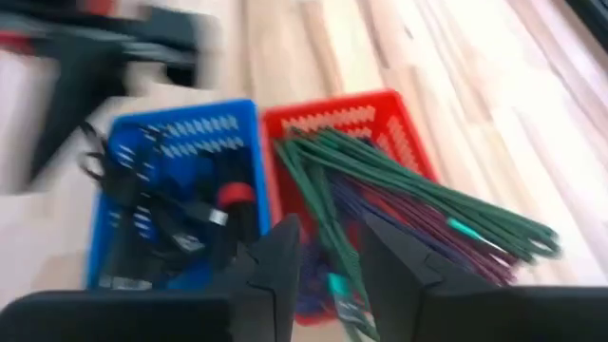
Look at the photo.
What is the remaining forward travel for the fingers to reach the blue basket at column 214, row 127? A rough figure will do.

154 millimeters.

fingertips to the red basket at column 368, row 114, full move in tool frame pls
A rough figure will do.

45 millimeters to the right / 12 millimeters up / 161 millimeters forward.

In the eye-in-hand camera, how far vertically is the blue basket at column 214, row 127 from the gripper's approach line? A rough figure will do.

2 millimeters up.

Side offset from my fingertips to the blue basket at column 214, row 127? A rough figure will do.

82 millimeters to the left.

